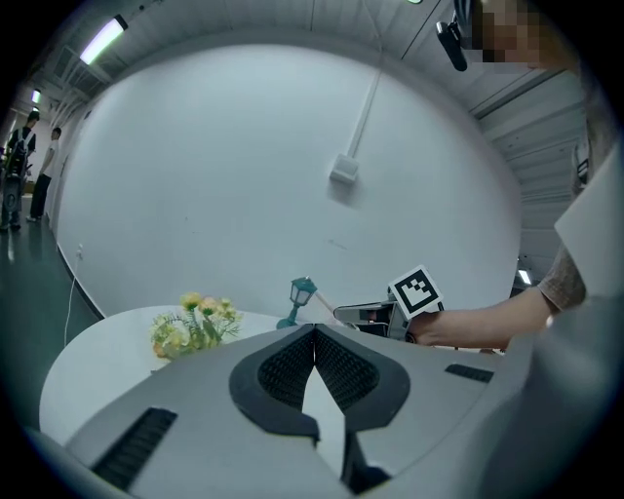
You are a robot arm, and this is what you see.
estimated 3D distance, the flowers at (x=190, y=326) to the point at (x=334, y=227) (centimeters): 48.8
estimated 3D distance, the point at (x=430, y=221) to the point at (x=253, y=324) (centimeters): 82.4
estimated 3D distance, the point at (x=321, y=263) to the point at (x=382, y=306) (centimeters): 31.6
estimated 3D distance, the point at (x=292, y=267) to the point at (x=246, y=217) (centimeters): 24.3
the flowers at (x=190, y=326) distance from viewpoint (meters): 0.186
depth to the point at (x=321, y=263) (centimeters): 52.6
